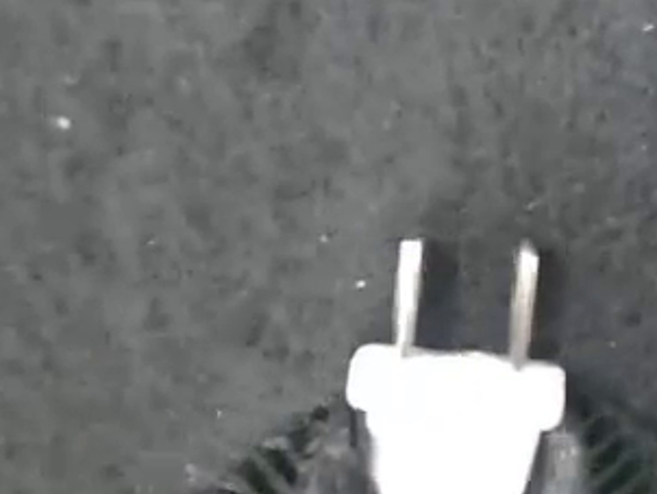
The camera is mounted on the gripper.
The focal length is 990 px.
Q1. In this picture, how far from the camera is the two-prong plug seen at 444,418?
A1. 10.5 cm

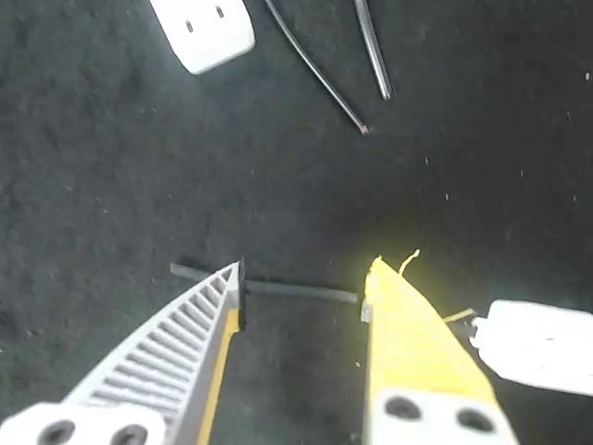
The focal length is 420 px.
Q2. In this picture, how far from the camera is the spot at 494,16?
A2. 16.7 cm

